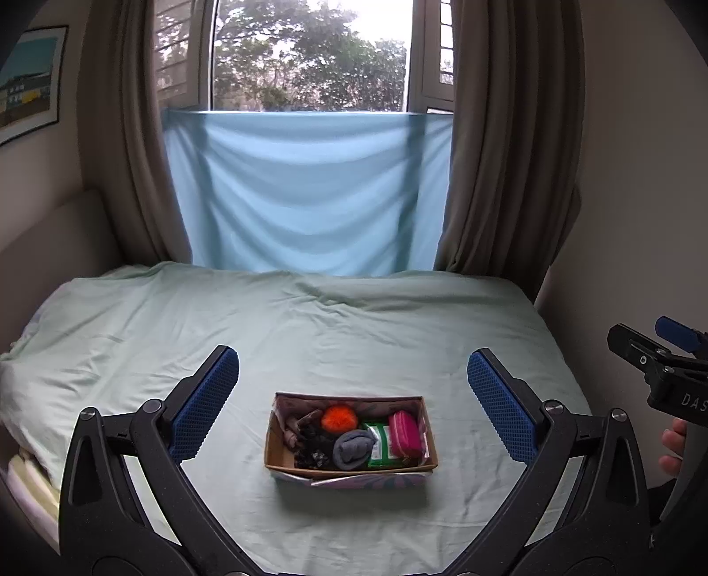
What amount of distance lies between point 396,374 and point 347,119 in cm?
90.7

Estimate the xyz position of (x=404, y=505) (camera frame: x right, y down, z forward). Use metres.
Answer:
(0.102, 0.458, 0.387)

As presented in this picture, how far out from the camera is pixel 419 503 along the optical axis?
0.390 metres

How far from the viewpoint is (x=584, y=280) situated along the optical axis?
765 millimetres

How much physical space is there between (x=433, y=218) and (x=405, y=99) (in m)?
0.535

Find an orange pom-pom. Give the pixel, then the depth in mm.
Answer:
(339,418), 489 mm

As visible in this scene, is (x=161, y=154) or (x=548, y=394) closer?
(x=548, y=394)

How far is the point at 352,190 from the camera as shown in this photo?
1.091 metres

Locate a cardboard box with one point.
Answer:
[283,459]

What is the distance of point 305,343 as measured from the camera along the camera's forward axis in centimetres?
75.9

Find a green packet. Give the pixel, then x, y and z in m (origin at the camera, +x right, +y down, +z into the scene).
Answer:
(382, 445), at (0.057, 0.343, 0.465)

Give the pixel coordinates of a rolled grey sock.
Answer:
(353, 449)

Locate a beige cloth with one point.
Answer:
[292, 430]

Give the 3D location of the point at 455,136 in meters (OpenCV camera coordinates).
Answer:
(0.353, -0.475, 0.815)

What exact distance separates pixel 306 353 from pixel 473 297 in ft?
1.965

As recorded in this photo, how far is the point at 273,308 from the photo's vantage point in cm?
87.3

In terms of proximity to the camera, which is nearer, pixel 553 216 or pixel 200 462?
pixel 200 462

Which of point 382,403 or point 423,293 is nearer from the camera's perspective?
point 382,403

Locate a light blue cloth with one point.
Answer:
[305,191]

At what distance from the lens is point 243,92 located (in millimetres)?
891

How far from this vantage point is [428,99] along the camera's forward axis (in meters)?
0.901

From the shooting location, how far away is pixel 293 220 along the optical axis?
1.152 m

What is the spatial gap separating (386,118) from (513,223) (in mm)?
656
